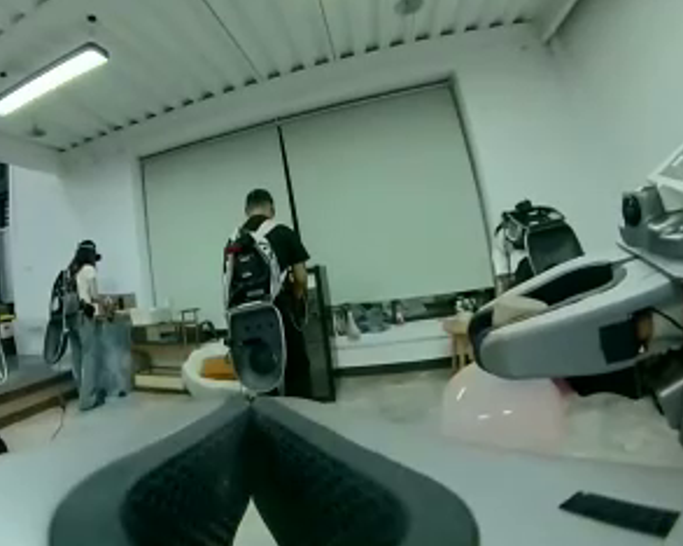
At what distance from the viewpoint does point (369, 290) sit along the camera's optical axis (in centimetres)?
356.5

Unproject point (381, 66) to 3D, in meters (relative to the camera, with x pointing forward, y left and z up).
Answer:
(3.173, -0.470, 1.994)

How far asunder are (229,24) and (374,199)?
2.080 metres

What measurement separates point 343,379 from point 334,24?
318.9cm

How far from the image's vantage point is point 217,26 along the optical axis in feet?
7.207

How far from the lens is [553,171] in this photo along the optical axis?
3209 mm

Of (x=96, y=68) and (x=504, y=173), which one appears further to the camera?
(x=504, y=173)

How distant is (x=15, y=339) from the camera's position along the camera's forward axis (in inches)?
146.92

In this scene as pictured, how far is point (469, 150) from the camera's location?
3384 mm

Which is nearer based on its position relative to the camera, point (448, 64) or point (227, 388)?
point (227, 388)

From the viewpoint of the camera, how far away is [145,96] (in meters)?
2.885

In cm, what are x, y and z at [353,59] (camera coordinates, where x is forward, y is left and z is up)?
(317.4, -20.3, 209.8)

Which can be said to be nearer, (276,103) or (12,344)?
(276,103)

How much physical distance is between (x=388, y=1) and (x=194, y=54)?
1.684 metres

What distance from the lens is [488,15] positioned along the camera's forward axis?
279.2 cm

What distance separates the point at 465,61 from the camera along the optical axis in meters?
3.140

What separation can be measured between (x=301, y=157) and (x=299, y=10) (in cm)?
149.6

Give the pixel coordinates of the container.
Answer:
[523, 404]
